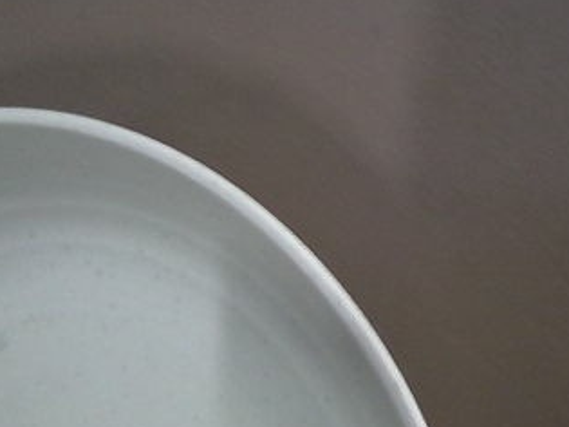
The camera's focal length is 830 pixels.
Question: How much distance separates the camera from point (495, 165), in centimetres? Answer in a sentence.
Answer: Point (495, 165) is at a depth of 18.3 centimetres.

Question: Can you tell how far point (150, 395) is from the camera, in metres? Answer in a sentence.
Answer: The depth of point (150, 395) is 0.193 metres.

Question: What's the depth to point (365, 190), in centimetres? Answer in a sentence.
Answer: The z-distance from the camera to point (365, 190) is 19.4 centimetres.

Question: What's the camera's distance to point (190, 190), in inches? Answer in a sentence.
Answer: The range from the camera to point (190, 190) is 7.1 inches.

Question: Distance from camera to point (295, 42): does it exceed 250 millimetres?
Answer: No

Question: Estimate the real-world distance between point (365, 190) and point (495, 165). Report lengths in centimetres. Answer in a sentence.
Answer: In the real scene, point (365, 190) and point (495, 165) are separated by 3.1 centimetres, point to point.

